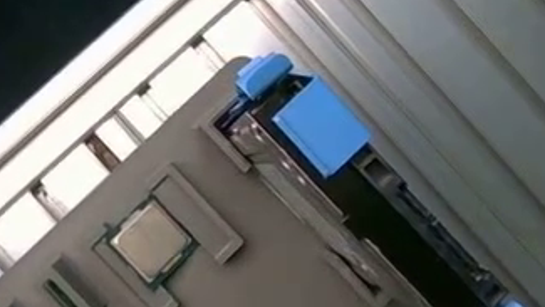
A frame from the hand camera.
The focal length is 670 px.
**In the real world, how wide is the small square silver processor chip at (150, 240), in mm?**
34 millimeters

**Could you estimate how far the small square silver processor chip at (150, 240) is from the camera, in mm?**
347 millimeters

